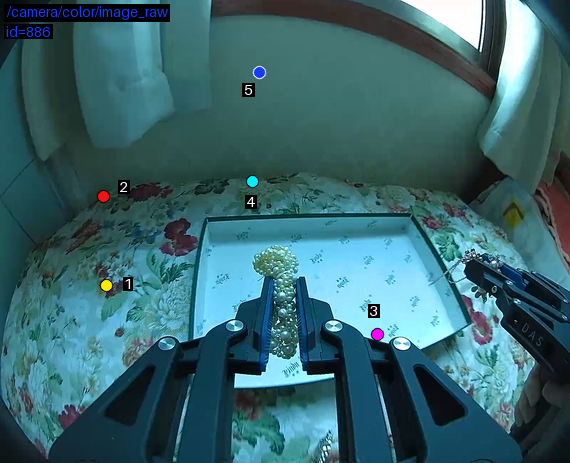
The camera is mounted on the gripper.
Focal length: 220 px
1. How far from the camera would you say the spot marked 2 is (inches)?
From the lens, the spot marked 2 is about 15.1 inches away.
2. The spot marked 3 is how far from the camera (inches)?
Along the camera's viewing axis, the spot marked 3 is 8.6 inches out.
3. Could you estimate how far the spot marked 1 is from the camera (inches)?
Relative to the camera, the spot marked 1 sits at a depth of 8.8 inches.
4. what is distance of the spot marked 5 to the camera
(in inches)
The distance from the camera to the spot marked 5 comes out to 13.8 inches.
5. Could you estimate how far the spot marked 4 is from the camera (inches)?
In this image, the depth of the spot marked 4 is roughly 17.4 inches.
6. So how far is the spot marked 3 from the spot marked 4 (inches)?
Going straight from the spot marked 3 to the spot marked 4 covers 14.2 inches.
